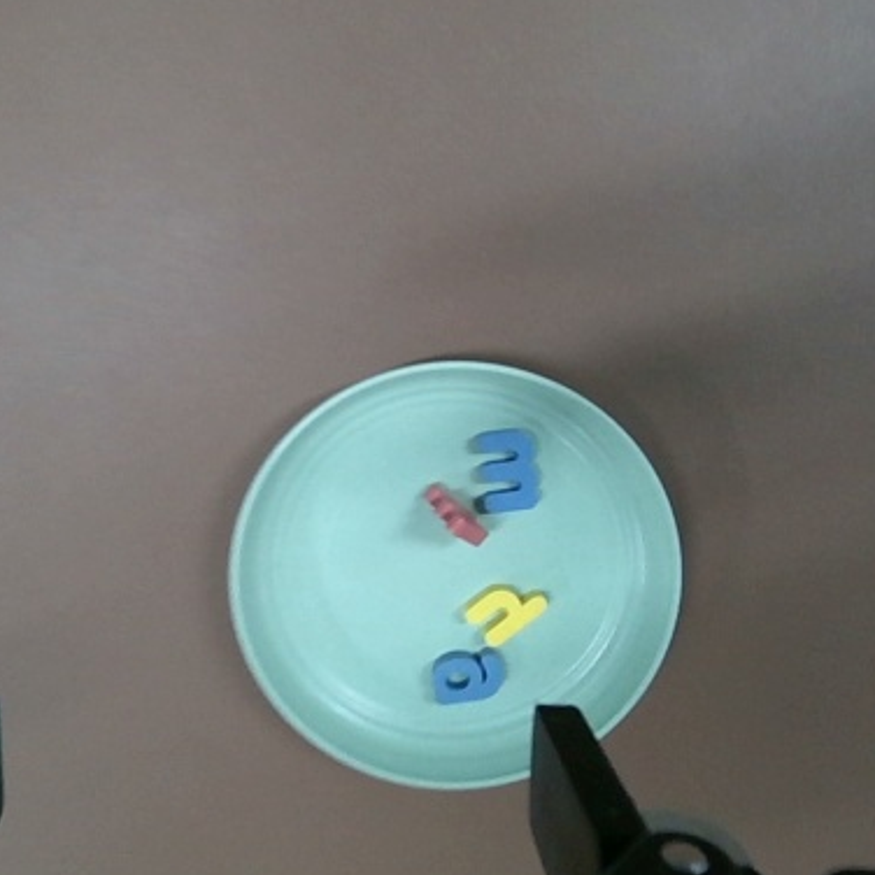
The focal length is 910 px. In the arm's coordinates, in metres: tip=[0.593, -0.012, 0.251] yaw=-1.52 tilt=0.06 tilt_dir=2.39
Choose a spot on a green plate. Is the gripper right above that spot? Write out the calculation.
Green plate: at (352, 585)
Spot straight below the gripper: (329, 469)
Offset right in the picture ≈ 0.009 m
Offset up in the picture ≈ -0.057 m
Picture right, in the arm's axes = (cos(yaw), sin(yaw)) = (cos(-1.52), sin(-1.52)) = (0.051, -0.999)
Picture up, in the arm's axes = (-sin(yaw), cos(yaw)) = (0.999, 0.051)
Move = offset right × picture right + offset up × picture up = 0.009 × (0.051, -0.999) + (-0.057) × (0.999, 0.051) = (-0.056, -0.012) m
Goal = tip + move = (0.593, -0.012) + (-0.056, -0.012) = (0.537, -0.024) m
Distance to move = √((-0.056)² + (-0.012)²) = 0.057 m
Lined up (within 0.02 m)? 0.057 ≥ 0.02, so no
